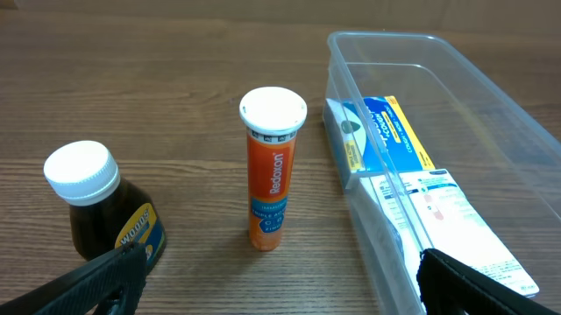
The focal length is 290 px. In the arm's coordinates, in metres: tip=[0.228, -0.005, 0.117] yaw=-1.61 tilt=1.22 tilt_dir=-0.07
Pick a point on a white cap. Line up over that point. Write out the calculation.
White cap: at (81, 170)
Going straight down, the gripper lands: below the picture
Error right in the picture ≈ -0.095 m
Error up in the picture ≈ 0.049 m
Picture right, in the arm's axes = (cos(yaw), sin(yaw)) = (cos(-1.61), sin(-1.61)) = (-0.039, -0.999)
Picture up, in the arm's axes = (-sin(yaw), cos(yaw)) = (0.999, -0.039)
Move = error right * picture right + error up * picture up = -0.095 * (-0.039, -0.999) + 0.049 * (0.999, -0.039) = (0.053, 0.093) m
Goal = tip + move = (0.228, -0.005) + (0.053, 0.093) = (0.281, 0.088) m
Length of the move = sqrt(0.053^2 + 0.093^2) = 0.107 m
Lined up to begin with (within 0.02 m)? 0.107 >= 0.02, so no
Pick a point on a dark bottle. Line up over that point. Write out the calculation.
Dark bottle: at (114, 214)
Going straight down, the gripper lands: below the picture
Error right in the picture ≈ -0.089 m
Error up in the picture ≈ 0.046 m
Picture right, in the arm's axes = (cos(yaw), sin(yaw)) = (cos(-1.61), sin(-1.61)) = (-0.039, -0.999)
Picture up, in the arm's axes = (-sin(yaw), cos(yaw)) = (0.999, -0.039)
Move = error right * picture right + error up * picture up = -0.089 * (-0.039, -0.999) + 0.046 * (0.999, -0.039) = (0.049, 0.087) m
Goal = tip + move = (0.228, -0.005) + (0.049, 0.087) = (0.277, 0.082) m
Length of the move = sqrt(0.049^2 + 0.087^2) = 0.100 m
Lined up to begin with (within 0.02 m)? 0.100 >= 0.02, so no
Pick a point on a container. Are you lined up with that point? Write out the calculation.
Container: at (486, 143)
Going straight down, the gripper lands: below the picture
Error right in the picture ≈ 0.200 m
Error up in the picture ≈ 0.155 m
Picture right, in the arm's axes = (cos(yaw), sin(yaw)) = (cos(-1.61), sin(-1.61)) = (-0.039, -0.999)
Picture up, in the arm's axes = (-sin(yaw), cos(yaw)) = (0.999, -0.039)
Move = error right * picture right + error up * picture up = 0.200 * (-0.039, -0.999) + 0.155 * (0.999, -0.039) = (0.147, -0.206) m
Goal = tip + move = (0.228, -0.005) + (0.147, -0.206) = (0.375, -0.211) m
Length of the move = sqrt(0.147^2 + (-0.206)^2) = 0.253 m
Lined up (within 0.02 m)? 0.253 >= 0.02, so no
